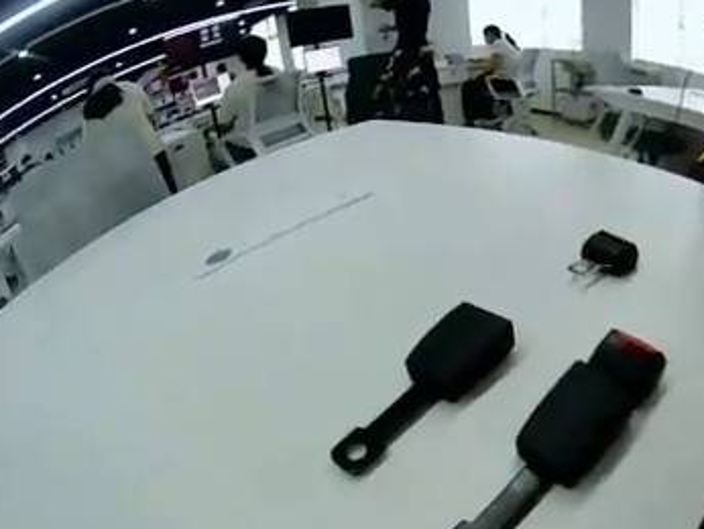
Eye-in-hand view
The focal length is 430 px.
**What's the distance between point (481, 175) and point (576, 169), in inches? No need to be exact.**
6 inches

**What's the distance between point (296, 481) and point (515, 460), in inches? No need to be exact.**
5 inches

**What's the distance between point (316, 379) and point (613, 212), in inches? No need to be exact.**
16 inches

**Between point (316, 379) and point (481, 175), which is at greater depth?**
point (481, 175)

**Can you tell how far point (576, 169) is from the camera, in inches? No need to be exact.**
24 inches

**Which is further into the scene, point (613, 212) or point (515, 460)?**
point (613, 212)

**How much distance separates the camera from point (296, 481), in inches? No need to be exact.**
10 inches

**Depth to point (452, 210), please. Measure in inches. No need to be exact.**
21 inches

